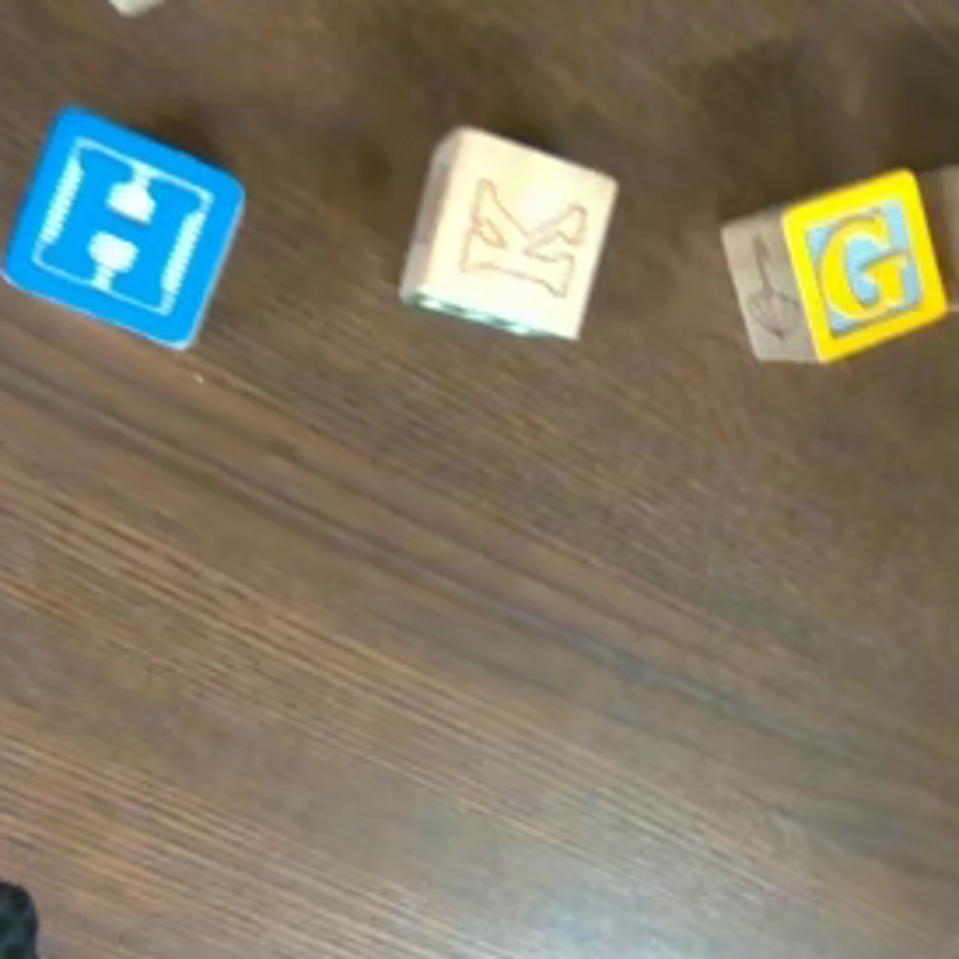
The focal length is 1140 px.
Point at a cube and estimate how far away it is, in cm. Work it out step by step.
Position in the image: (131, 211)
Edges: (92, 317), (159, 145)
Apparent size = √((159 − 92)² + (317 − 145)²) = 185 px
True size ≈ 3.0 cm
Depth = focal length × true size / apparent size = 1140 × 3.0 / 185 = 18.5 cm
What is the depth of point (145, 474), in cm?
22.0
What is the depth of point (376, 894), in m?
0.247
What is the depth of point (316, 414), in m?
0.228
